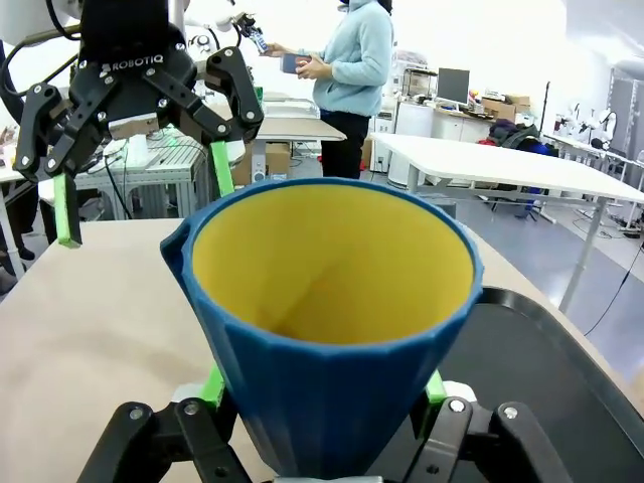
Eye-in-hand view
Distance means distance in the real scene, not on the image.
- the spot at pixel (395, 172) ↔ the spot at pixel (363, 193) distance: 401.0cm
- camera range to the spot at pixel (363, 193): 11.6cm
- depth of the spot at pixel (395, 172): 394.7cm
